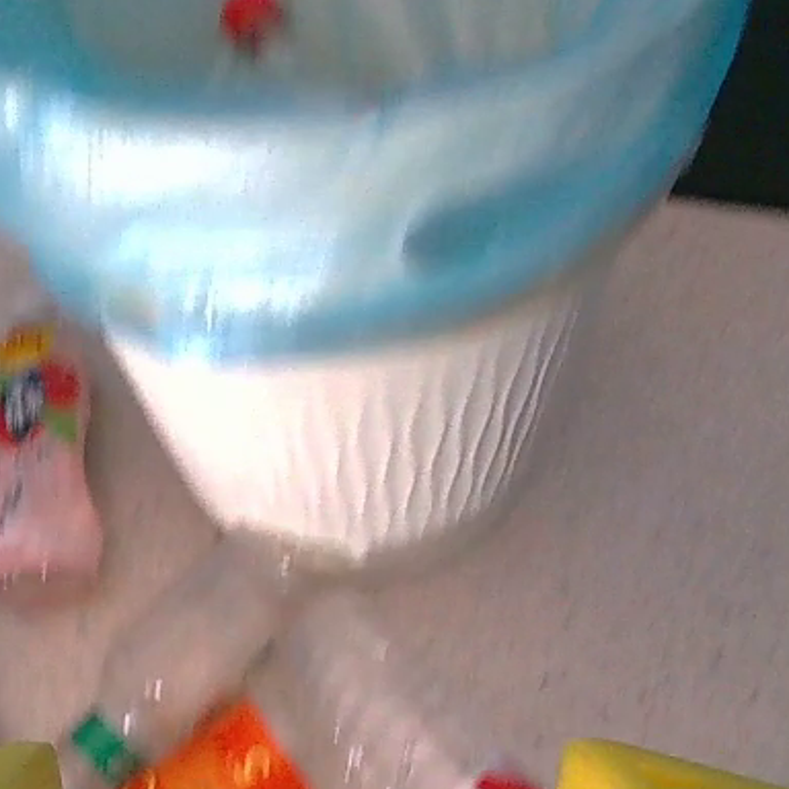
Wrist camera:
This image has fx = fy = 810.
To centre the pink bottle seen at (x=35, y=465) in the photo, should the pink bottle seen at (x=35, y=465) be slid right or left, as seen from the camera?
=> right
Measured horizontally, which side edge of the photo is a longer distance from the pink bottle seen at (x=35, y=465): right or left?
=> right
